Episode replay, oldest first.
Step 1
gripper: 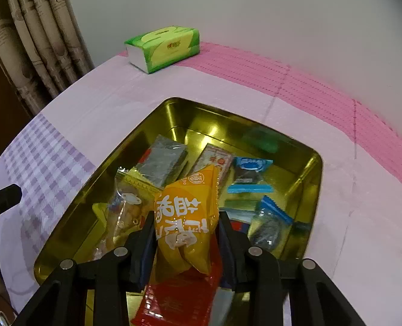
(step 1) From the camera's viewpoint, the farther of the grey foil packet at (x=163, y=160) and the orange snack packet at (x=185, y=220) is the grey foil packet.
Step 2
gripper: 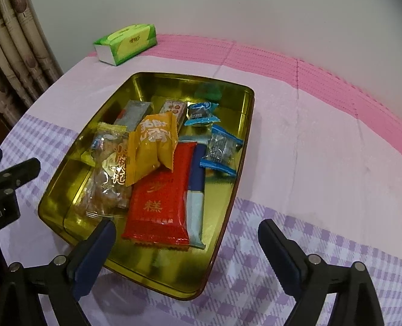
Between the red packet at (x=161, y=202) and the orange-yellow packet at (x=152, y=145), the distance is 2.0 inches.
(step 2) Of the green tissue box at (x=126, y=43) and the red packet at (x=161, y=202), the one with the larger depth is the green tissue box.
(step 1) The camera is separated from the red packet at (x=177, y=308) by 3.9 inches.
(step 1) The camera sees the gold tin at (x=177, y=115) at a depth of 8.2 inches.
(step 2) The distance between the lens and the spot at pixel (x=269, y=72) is 12.5 inches.
